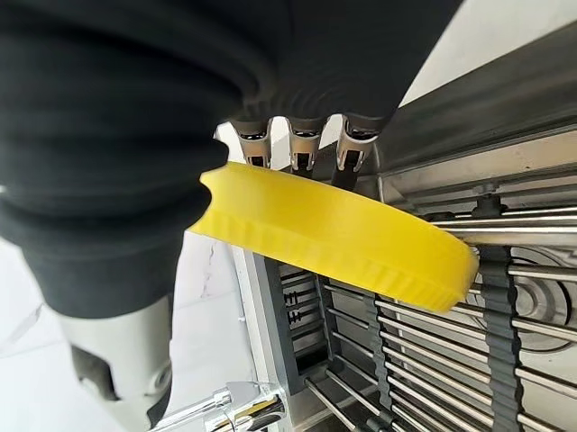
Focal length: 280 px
> Report the point-to-point distance between pixel <434, 41> and pixel <526, 112>. Report lengths in inches.
2.9 in
> Identify the one closer to the camera: pixel <499, 393> or pixel <526, 112>.
pixel <526, 112>
> Estimate depth: pixel <502, 346>. Report lengths in inches.
6.7 in
> Judging from the image, how far is pixel <474, 157> from pixel <551, 101> in inches?
1.6 in
> How far from the camera would you say pixel <551, 101> is in inches?
3.9 in
